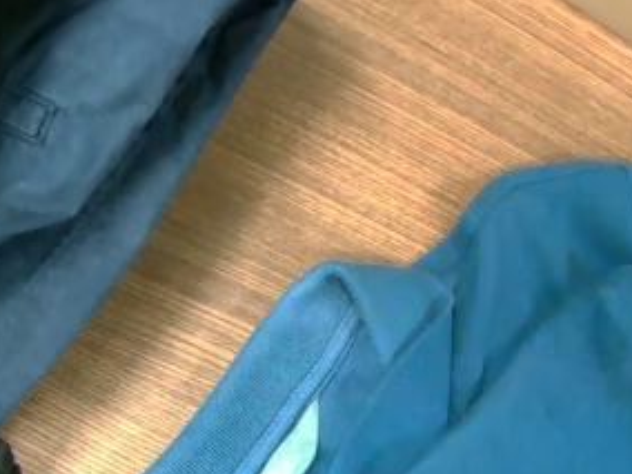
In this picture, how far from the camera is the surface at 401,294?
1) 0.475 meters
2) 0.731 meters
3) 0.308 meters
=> 3) 0.308 meters
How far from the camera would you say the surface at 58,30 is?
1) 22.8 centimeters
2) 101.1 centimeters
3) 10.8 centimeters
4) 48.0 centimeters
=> 1) 22.8 centimeters
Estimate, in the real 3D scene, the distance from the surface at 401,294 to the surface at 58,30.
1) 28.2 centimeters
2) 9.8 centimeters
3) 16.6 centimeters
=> 3) 16.6 centimeters
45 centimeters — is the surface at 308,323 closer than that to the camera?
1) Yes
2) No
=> 1) Yes
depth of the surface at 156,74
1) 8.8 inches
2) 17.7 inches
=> 1) 8.8 inches
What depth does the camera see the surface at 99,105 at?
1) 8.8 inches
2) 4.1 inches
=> 1) 8.8 inches
